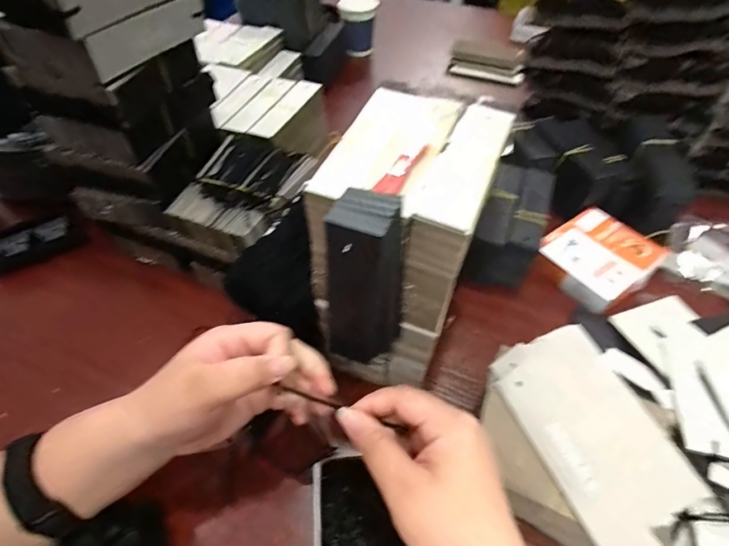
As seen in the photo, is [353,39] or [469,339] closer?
[469,339]

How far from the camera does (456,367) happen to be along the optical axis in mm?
396

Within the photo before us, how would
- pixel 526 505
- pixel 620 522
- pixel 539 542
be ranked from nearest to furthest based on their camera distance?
1. pixel 620 522
2. pixel 526 505
3. pixel 539 542

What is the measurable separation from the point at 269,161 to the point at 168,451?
0.29m

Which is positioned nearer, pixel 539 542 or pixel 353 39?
pixel 539 542

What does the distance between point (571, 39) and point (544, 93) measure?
0.07 meters

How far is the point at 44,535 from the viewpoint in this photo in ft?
0.83

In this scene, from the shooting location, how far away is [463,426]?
219 millimetres

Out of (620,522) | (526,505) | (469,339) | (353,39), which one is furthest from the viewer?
(353,39)

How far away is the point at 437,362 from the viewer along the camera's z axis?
0.39 metres

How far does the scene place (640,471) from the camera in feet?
0.81

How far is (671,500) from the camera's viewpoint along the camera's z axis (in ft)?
0.78

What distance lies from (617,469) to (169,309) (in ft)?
1.48

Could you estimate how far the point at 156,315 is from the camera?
1.541 feet

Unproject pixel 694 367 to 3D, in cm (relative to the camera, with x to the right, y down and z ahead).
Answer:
(27.1, 7.8, 33.3)

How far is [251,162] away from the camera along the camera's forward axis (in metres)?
0.43

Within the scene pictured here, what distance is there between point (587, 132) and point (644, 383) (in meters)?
0.35

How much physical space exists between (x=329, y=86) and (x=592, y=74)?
0.47 metres

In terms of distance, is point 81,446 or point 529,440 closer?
point 81,446

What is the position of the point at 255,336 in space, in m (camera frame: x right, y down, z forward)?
(-0.070, 0.041, 0.261)

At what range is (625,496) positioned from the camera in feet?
0.80

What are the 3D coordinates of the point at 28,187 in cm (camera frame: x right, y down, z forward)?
(-40.9, -10.5, 49.3)

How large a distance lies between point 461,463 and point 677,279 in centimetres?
39.6
